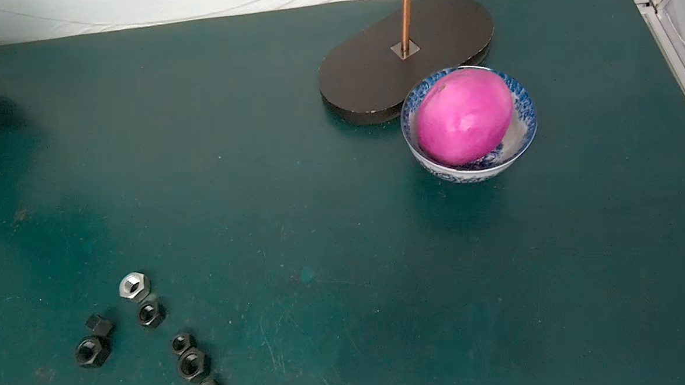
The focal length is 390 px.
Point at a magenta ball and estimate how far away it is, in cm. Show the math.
Location: (464, 116)
Endpoints: (417, 116), (512, 116)
Size in pixels = 512 - 417 = 95 px
Physical size: about 8.0 cm
Distance = focal length * physical size / size in pixels = 390 * 8.0 / 95 = 32.8 cm
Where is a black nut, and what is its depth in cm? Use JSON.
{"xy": [191, 362], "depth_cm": 34.0}
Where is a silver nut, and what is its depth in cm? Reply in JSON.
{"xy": [137, 284], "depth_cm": 38.5}
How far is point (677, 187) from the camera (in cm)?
36.1
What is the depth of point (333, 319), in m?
0.34
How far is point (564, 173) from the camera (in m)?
0.38
